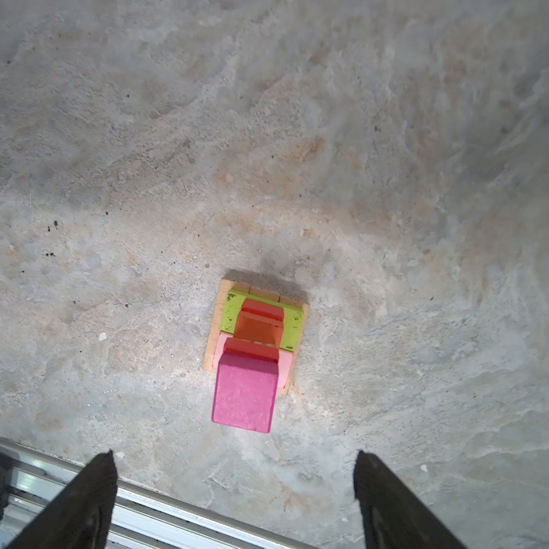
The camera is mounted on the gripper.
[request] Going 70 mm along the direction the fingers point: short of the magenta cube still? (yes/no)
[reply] no
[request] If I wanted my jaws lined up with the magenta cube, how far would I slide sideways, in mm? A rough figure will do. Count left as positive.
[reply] -8
